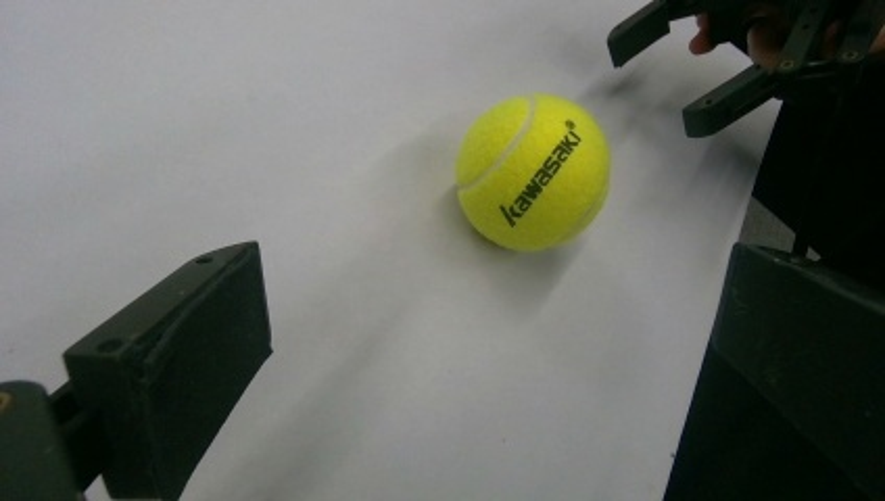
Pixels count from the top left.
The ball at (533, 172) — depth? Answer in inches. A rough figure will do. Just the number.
7
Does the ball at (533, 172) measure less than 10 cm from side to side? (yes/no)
Yes.
